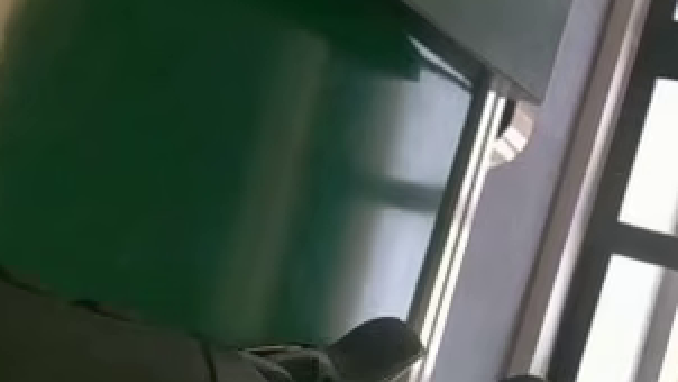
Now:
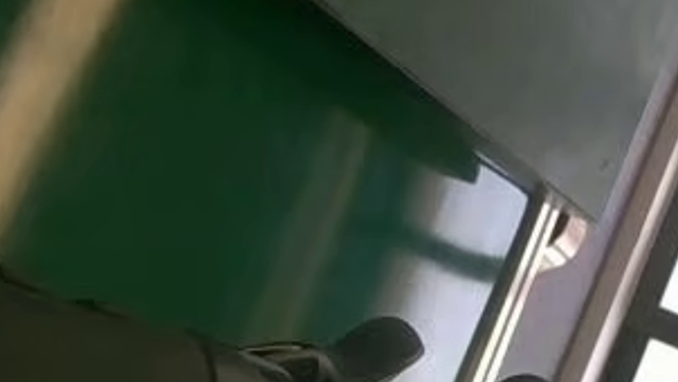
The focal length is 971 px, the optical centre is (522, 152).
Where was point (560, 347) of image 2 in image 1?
[522, 279]
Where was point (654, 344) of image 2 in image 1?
[616, 260]
